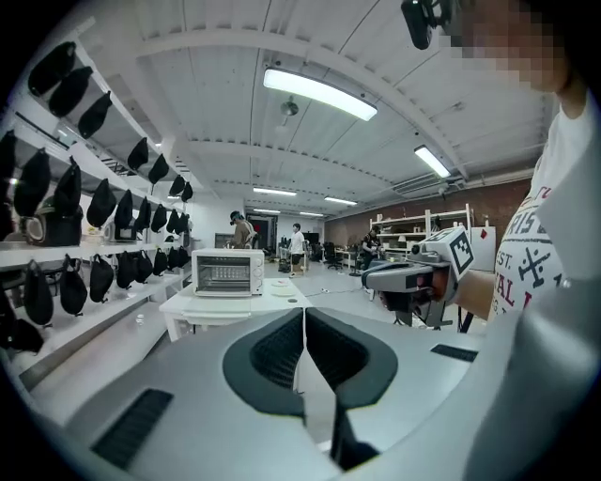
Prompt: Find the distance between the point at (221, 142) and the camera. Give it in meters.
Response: roughly 2.13 meters

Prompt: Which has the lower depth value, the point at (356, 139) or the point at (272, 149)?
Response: the point at (356, 139)

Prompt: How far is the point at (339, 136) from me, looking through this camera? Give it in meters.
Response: roughly 2.03 meters

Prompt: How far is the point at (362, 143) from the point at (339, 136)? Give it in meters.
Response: roughly 0.46 meters

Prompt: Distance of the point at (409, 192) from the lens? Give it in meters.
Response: roughly 3.22 meters

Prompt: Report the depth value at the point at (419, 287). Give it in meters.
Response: roughly 0.18 meters

